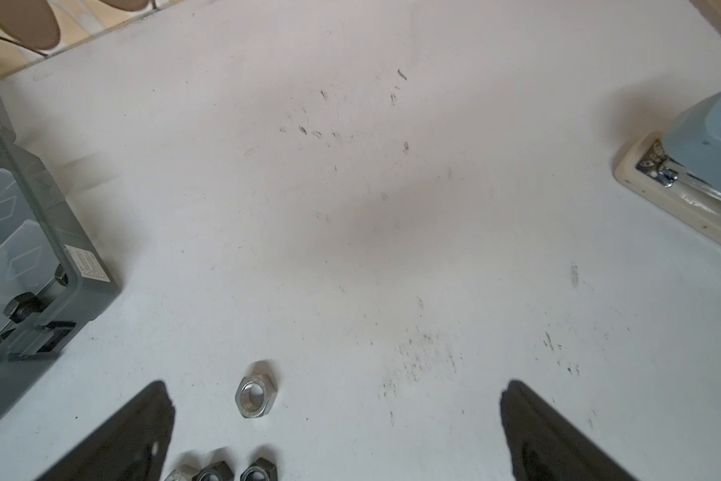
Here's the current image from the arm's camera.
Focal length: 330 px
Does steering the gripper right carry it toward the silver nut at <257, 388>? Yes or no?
No
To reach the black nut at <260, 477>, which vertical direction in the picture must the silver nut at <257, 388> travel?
Down
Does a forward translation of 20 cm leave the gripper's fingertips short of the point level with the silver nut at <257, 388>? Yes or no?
No
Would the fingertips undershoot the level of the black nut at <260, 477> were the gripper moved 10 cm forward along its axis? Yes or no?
No
